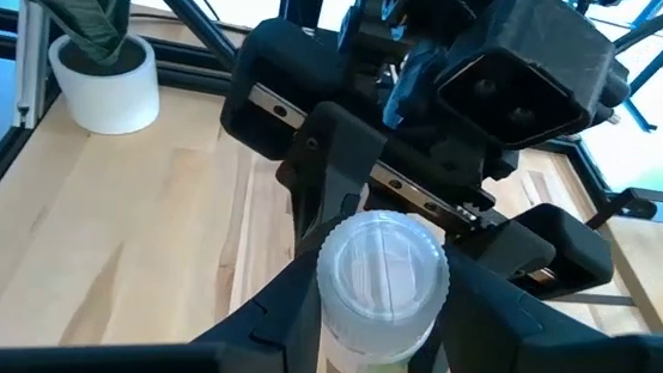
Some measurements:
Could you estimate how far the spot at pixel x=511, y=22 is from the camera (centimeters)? 12.7 cm.
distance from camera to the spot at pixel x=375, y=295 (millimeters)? It's roughly 88 mm from the lens.
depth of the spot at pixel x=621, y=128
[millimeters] The camera is 2533 mm from the spot at pixel x=621, y=128.
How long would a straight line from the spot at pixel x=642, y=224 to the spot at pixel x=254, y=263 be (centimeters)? Estimated: 34.6 cm.
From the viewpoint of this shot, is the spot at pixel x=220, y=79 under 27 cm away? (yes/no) No.
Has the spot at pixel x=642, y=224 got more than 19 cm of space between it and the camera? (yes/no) Yes.
